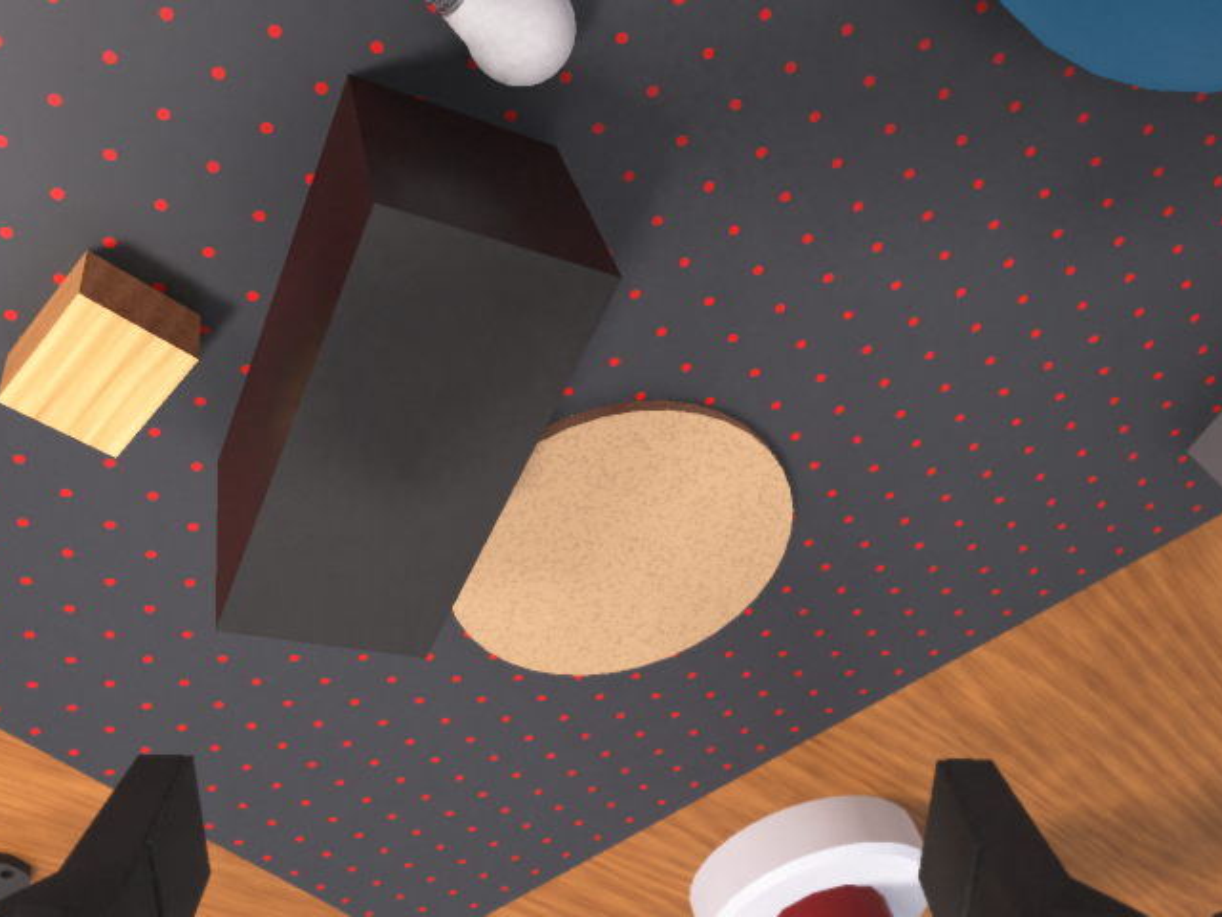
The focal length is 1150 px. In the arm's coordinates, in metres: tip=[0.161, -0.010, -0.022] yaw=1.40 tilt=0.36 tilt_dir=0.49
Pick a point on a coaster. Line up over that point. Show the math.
Coaster: pixel (629, 539)
Going straight down, the gripper lands at: (474, 458)
Error right in the picture ≈ 0.044 m
Error up in the picture ≈ -0.074 m
Picture right, in the arm's axes = (cos(yaw), sin(yaw)) = (cos(1.40), sin(1.40)) = (0.170, 0.985)
Picture up, in the arm's axes = (-sin(yaw), cos(yaw)) = (-0.985, 0.170)
Move = error right × picture right + error up × picture up = 0.044 × (0.170, 0.985) + (-0.074) × (-0.985, 0.170) = (0.080, 0.031) m
Goal = tip + move = (0.161, -0.010) + (0.080, 0.031) = (0.241, 0.021) m
Distance to move = √(0.080² + 0.031²) = 0.086 m
Lined up already (within 0.02 m)? 0.086 ≥ 0.02, so no
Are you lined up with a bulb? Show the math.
Bulb: pixel (514, 35)
Going straight down, the gripper lands at: (474, 458)
Error right in the picture ≈ 0.014 m
Error up in the picture ≈ 0.063 m
Picture right, in the arm's axes = (cos(yaw), sin(yaw)) = (cos(1.40), sin(1.40)) = (0.170, 0.985)
Picture up, in the arm's axes = (-sin(yaw), cos(yaw)) = (-0.985, 0.170)
Move = error right × picture right + error up × picture up = 0.014 × (0.170, 0.985) + 0.063 × (-0.985, 0.170) = (-0.060, 0.025) m
Goal = tip + move = (0.161, -0.010) + (-0.060, 0.025) = (0.101, 0.015) m
Distance to move = √((-0.060)² + 0.025²) = 0.065 m
Lined up (within 0.02 m)? 0.065 ≥ 0.02, so no
